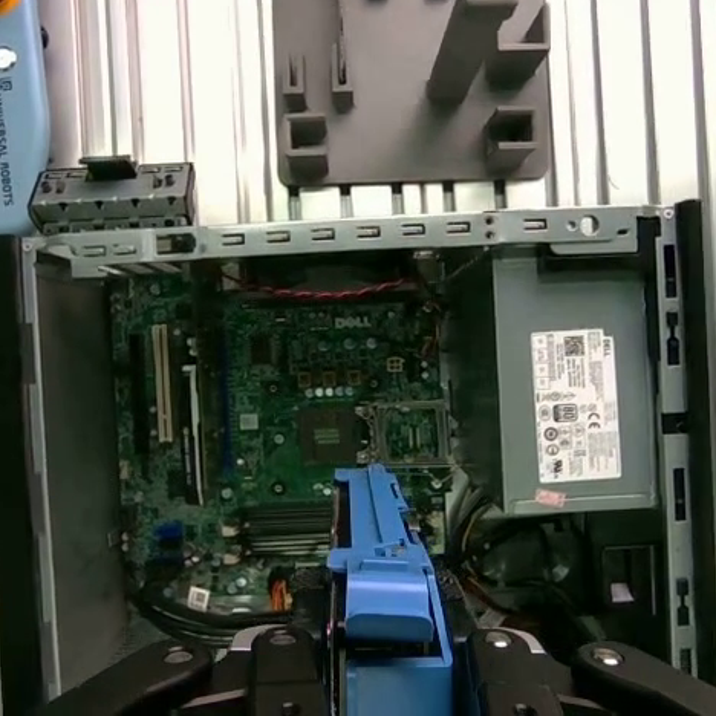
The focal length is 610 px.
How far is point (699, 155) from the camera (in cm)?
46.5
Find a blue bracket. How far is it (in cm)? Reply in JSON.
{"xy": [384, 563], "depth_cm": 13.9}
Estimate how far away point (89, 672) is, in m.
0.36
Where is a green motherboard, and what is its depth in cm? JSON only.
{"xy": [248, 393], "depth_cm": 45.1}
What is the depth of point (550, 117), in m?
0.47
